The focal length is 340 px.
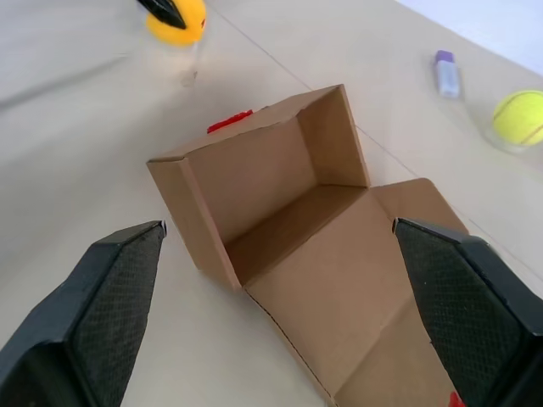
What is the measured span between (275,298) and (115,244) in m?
0.160

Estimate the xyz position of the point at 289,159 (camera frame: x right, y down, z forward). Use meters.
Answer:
(0.024, -0.041, 0.322)

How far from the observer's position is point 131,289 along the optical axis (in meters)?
0.076

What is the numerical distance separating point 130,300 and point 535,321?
79 mm

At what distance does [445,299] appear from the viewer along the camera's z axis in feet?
0.247

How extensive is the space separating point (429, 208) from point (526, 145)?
26.3 cm

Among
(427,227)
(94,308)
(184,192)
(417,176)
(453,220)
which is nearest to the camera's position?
(94,308)

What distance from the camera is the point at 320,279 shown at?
0.784 feet

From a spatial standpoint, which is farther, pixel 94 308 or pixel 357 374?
pixel 357 374

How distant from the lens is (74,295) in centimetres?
6.0

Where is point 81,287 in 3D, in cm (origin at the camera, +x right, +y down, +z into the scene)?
(-3.4, 1.6, 6.2)

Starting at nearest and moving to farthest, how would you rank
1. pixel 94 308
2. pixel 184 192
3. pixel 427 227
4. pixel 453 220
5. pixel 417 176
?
pixel 94 308, pixel 427 227, pixel 184 192, pixel 453 220, pixel 417 176

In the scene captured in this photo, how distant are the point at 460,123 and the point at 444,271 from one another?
44.7 centimetres

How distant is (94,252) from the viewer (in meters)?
0.072

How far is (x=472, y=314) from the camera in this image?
0.218 ft

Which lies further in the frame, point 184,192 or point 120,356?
point 184,192

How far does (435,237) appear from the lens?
8.0cm

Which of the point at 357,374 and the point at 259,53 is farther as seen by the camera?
the point at 259,53

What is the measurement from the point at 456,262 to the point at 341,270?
0.183 meters

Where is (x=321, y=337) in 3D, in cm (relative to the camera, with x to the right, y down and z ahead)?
(3.7, 9.0, 22.2)

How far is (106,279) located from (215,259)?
0.452ft

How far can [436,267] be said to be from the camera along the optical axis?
0.079 m

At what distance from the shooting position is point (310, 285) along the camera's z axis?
234 mm
